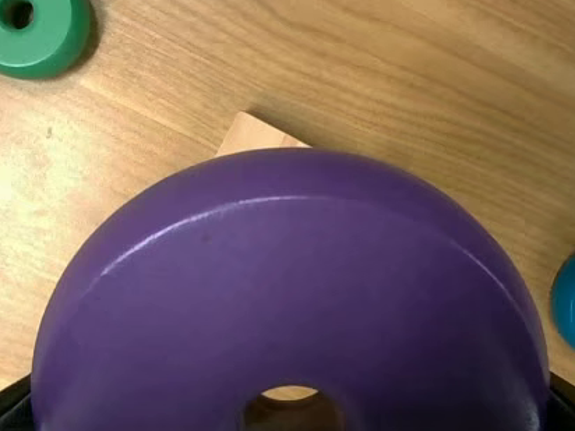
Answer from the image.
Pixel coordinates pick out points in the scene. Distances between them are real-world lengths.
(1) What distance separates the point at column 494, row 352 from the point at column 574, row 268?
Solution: About 24.2 centimeters.
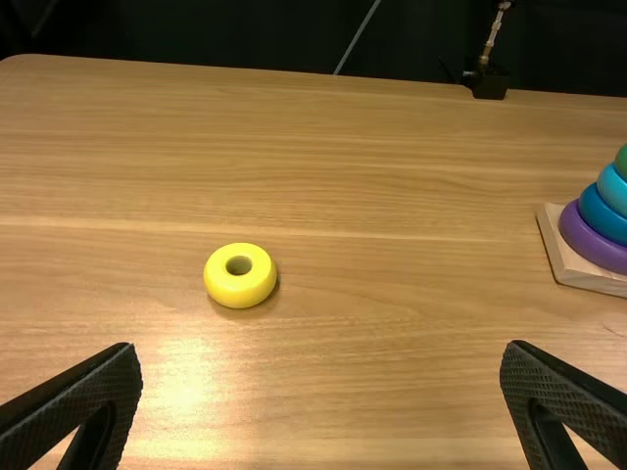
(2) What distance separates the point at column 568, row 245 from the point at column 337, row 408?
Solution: About 22.5 centimeters.
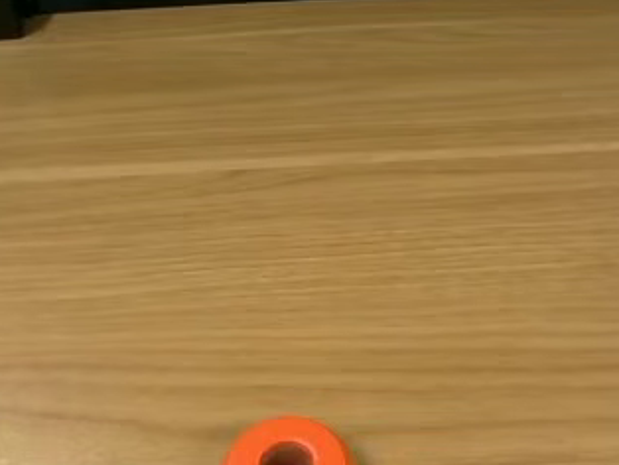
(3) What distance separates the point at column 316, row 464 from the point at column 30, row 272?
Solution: About 17.9 centimeters.
